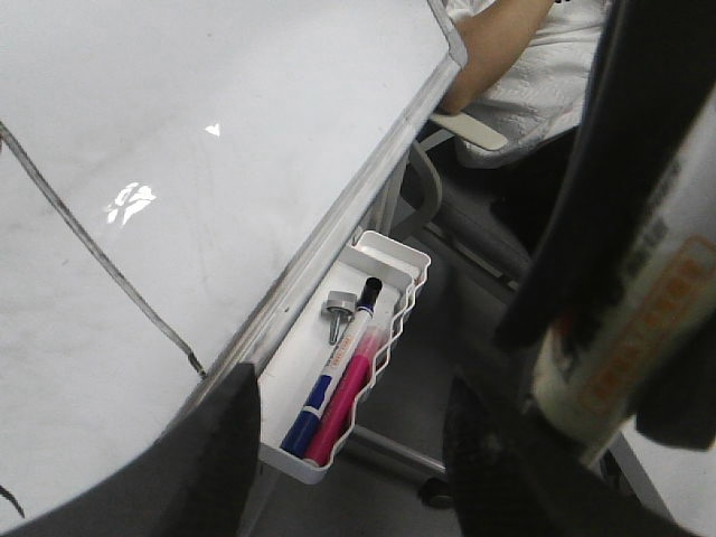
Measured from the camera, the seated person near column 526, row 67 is 91.8 cm away.
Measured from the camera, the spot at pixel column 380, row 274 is 51.3 cm away.
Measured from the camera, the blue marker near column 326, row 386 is 41.9 cm away.
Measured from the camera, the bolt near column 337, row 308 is 47.1 cm away.
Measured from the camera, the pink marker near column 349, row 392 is 42.0 cm away.
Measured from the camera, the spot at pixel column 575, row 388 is 9.1 cm away.
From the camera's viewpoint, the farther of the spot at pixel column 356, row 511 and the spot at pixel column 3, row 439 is the spot at pixel column 356, row 511.
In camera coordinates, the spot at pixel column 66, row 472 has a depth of 18.1 cm.
